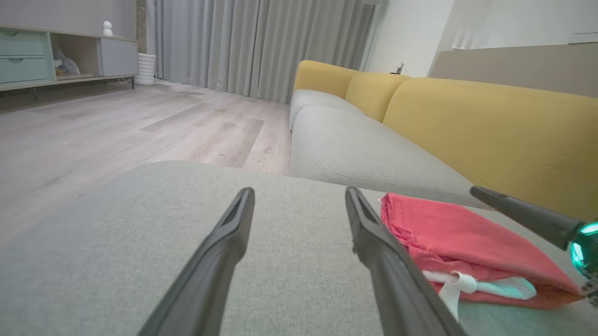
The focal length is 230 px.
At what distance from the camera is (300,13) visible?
120.34 inches

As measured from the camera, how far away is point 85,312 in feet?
0.525

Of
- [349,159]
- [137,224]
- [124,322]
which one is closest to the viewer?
[124,322]

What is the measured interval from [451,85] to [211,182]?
1174 millimetres

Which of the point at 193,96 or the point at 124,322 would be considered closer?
the point at 124,322

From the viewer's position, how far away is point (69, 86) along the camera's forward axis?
6.584ft

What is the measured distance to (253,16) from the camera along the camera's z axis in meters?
3.040

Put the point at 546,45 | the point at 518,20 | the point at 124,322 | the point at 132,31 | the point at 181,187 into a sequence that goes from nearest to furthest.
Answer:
the point at 124,322, the point at 181,187, the point at 546,45, the point at 518,20, the point at 132,31

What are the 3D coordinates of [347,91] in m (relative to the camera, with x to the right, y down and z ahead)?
(0.567, -1.003, 2.638)

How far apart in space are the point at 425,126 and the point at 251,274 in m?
1.190

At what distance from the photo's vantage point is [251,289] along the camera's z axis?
0.201 meters

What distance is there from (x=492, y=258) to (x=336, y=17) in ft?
12.129

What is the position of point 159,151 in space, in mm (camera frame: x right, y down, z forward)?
(-756, -145, 1232)

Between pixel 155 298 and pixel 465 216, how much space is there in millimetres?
351

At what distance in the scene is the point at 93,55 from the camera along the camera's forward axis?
182.1cm

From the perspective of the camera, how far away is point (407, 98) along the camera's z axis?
1352 mm

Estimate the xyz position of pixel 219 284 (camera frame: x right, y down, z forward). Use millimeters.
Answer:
(-23, 31, 66)

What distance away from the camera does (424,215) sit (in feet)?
0.944

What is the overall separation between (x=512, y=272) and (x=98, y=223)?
449 mm

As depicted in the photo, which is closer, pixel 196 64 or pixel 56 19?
pixel 56 19

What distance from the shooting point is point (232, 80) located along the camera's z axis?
11.084ft

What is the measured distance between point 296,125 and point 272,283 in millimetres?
1274

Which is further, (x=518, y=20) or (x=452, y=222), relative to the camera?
(x=518, y=20)
